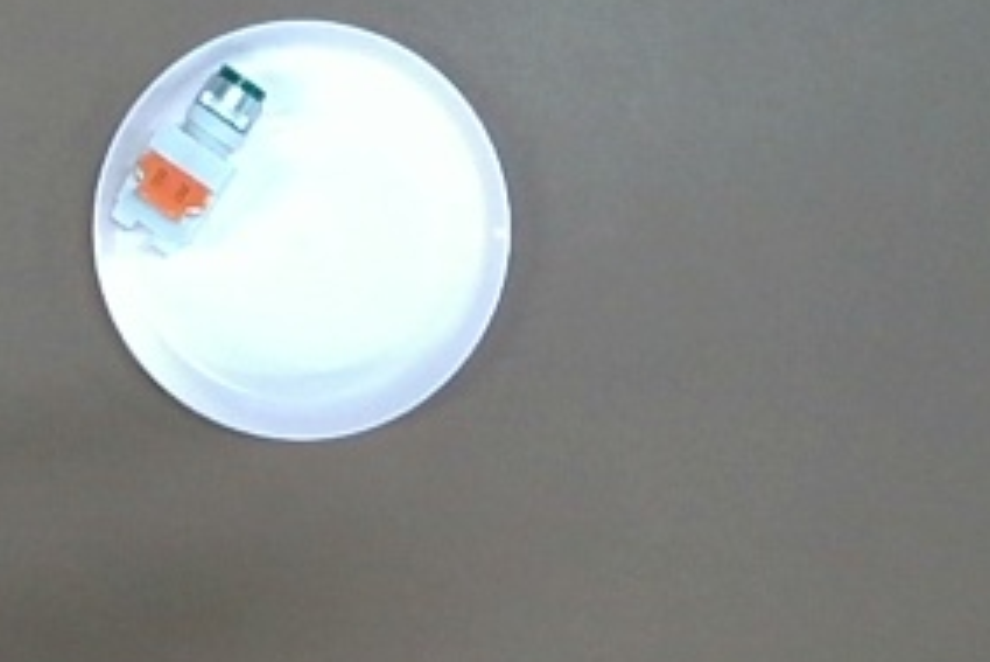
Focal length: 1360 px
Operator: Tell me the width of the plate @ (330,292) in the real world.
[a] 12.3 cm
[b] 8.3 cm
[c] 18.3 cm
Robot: c
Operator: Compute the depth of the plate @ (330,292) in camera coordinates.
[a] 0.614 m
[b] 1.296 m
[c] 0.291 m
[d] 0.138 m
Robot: a
